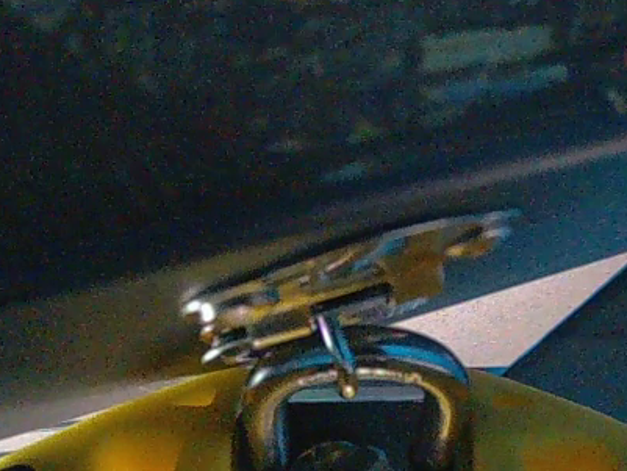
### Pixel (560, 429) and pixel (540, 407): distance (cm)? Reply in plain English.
The distance is about 0.6 centimeters.

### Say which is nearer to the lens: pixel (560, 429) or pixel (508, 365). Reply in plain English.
Pixel (560, 429) is the nearer one.

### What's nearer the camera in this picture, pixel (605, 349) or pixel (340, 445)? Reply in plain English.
Pixel (340, 445).

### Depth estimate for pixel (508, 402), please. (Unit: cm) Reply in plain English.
The depth is 7.9 centimeters.

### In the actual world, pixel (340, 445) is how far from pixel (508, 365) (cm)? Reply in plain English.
It comes to 72.3 centimeters.

